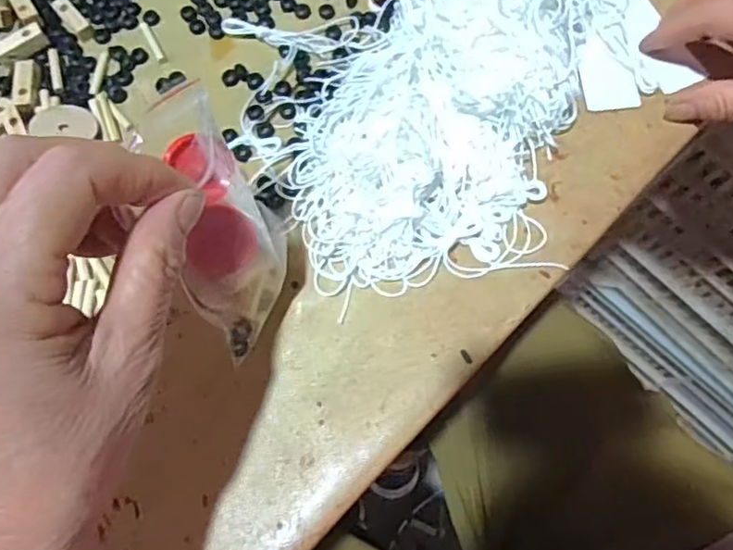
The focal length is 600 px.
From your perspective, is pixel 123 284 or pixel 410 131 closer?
pixel 123 284

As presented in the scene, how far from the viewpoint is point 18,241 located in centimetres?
16.1

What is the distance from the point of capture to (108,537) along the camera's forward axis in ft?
0.92

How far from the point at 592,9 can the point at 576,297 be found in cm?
54.5

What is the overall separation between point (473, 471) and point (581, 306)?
458mm

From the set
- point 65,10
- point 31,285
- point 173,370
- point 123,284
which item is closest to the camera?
point 31,285

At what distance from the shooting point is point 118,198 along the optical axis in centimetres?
18.2

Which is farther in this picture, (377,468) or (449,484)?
(449,484)

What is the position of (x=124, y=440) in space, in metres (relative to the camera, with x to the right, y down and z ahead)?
(-0.075, 0.051, 0.189)

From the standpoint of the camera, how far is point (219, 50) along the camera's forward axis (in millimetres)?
362

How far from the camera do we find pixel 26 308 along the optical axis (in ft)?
0.52

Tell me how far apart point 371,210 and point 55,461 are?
18.8 cm

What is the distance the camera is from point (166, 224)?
0.646 ft

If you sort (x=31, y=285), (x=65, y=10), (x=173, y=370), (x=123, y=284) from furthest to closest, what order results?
(x=65, y=10) → (x=173, y=370) → (x=123, y=284) → (x=31, y=285)

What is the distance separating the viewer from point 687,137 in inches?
12.90

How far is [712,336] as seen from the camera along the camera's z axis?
0.65m

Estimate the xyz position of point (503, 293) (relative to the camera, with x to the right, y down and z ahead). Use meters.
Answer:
(0.070, 0.009, 0.309)

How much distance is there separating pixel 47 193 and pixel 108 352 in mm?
50

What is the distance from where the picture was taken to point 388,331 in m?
0.31

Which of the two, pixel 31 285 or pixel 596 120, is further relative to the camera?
pixel 596 120

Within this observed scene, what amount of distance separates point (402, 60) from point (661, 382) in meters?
0.70

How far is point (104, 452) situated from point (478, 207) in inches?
8.31

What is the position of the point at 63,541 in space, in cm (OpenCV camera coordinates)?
(-8.7, 7.6, 17.7)
